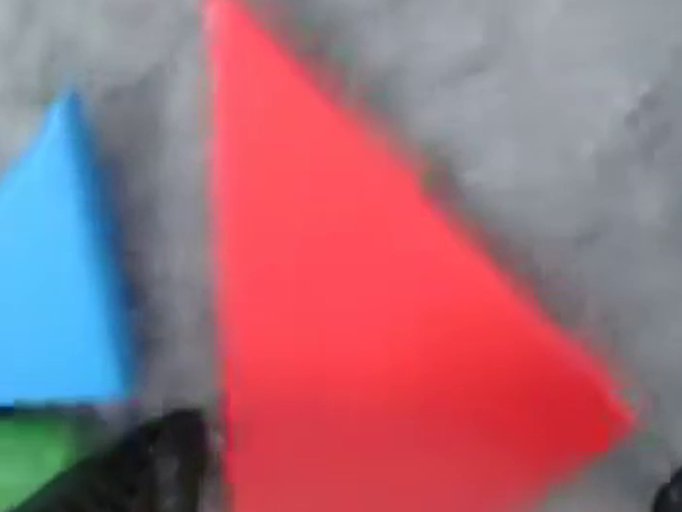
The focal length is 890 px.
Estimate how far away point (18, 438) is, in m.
0.107
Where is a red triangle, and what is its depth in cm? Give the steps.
Pixel: (370, 356)
Endpoints: (220, 340), (555, 323)
Size in pixels = √((555 − 220)² + (340 − 323)²) = 335 px
Physical size ≈ 3.7 cm
Depth = focal length × physical size ÷ size in pixels = 890 × 3.7 ÷ 335 = 9.8 cm
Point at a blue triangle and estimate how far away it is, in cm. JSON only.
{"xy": [8, 325], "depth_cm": 9.8}
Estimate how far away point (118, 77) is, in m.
0.096
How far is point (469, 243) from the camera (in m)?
0.098
